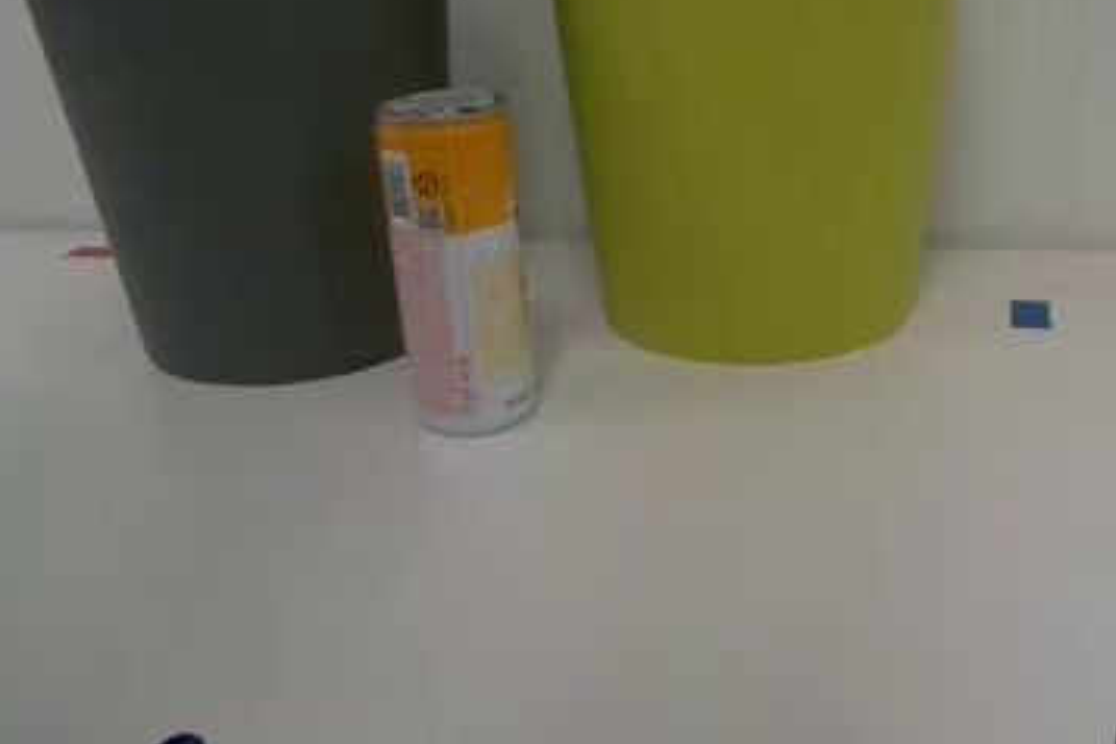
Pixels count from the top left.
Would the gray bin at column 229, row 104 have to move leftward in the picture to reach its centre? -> No
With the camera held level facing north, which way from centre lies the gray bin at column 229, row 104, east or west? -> West
